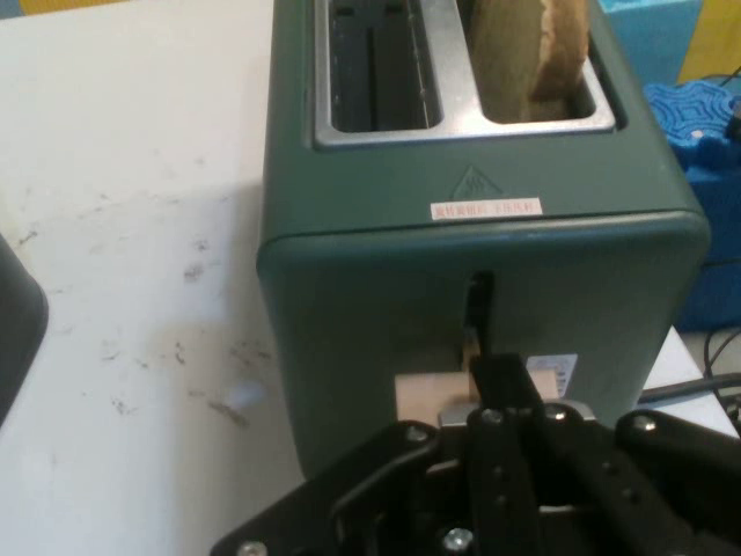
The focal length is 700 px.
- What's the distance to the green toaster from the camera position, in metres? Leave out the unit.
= 0.191
